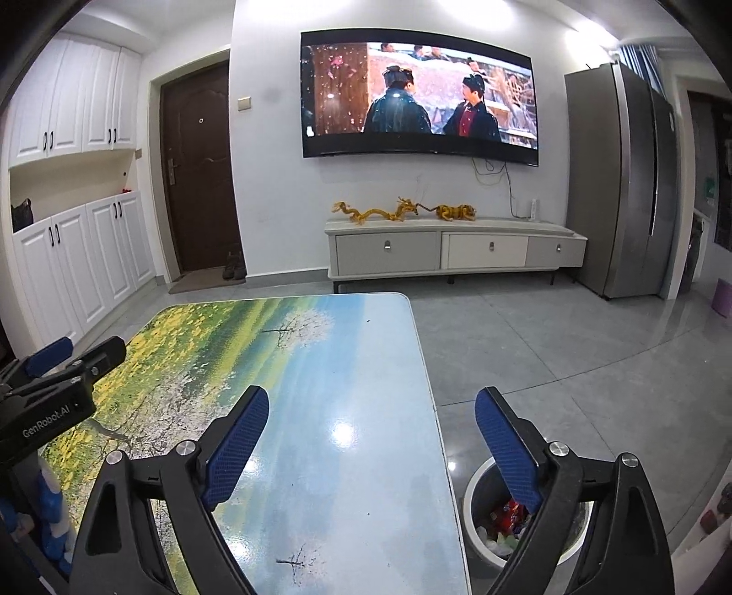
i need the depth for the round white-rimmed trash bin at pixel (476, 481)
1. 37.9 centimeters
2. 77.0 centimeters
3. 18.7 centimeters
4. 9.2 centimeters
1.
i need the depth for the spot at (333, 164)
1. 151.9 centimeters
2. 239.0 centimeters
1.
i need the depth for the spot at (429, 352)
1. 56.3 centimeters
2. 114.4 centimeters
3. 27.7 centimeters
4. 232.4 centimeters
2.
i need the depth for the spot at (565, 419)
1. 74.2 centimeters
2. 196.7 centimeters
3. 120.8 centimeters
1.
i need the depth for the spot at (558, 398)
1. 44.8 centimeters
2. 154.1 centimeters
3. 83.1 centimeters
3.
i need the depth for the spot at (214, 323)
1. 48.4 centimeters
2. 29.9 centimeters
1.
